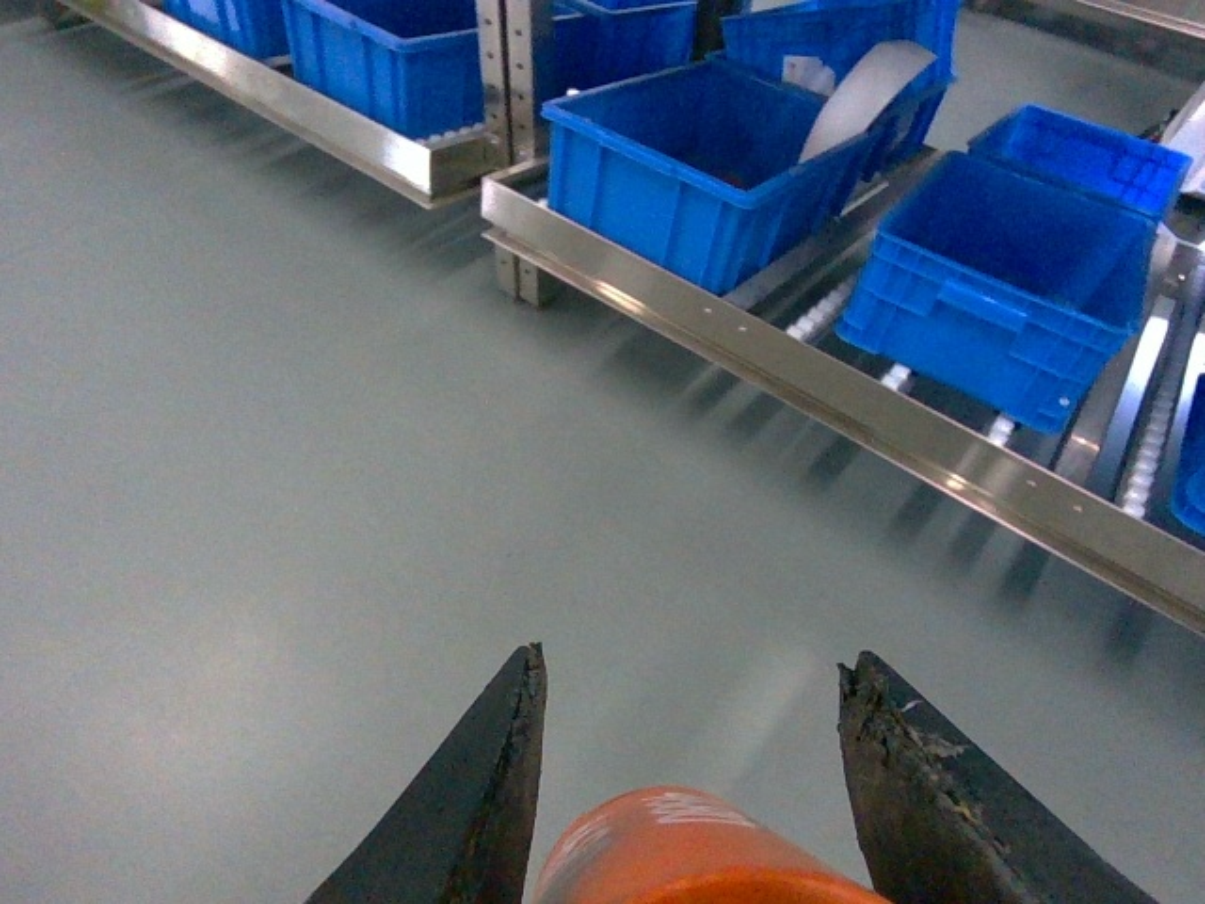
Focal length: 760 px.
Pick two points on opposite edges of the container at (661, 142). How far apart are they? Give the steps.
Real size ~ 45.1 cm
Edge pixels: (572, 97), (823, 223)
Size in the image = sqrt((823 - 572)**2 + (223 - 97)**2) = 281 px
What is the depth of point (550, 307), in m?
1.600
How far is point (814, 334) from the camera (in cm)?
108.0
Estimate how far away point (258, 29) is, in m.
1.465
